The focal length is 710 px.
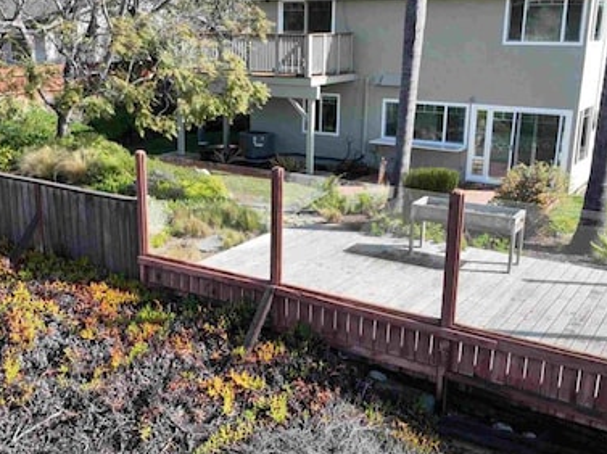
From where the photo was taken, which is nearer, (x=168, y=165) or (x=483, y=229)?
(x=483, y=229)

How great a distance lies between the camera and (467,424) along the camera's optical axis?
6.85 meters

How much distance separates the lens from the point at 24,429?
20.9 feet

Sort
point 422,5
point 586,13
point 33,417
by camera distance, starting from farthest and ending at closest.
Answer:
1. point 586,13
2. point 422,5
3. point 33,417

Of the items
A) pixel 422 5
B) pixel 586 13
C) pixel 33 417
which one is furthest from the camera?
pixel 586 13

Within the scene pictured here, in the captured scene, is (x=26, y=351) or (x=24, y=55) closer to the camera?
(x=26, y=351)

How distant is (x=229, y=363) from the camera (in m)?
7.24

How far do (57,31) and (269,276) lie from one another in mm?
9441

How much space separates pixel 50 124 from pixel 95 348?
11225mm

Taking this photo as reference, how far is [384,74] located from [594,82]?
192 inches

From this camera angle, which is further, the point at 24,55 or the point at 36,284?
the point at 24,55

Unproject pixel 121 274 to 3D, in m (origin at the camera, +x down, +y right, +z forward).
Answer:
(0.62, -2.36, 9.02)

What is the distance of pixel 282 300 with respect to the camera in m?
7.68

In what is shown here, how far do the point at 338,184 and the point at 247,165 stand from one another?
1092 cm

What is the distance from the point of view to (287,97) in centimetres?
1769

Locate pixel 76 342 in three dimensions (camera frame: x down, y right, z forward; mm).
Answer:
(1273, -2510, 7649)

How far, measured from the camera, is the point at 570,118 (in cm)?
1603

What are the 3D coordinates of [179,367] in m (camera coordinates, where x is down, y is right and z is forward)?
(1.44, -1.27, 7.13)

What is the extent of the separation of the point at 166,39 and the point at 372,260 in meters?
8.58

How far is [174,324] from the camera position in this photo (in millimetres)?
7827

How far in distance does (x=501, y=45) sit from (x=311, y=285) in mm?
11110

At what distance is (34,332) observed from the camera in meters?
7.68

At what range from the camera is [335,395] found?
685cm
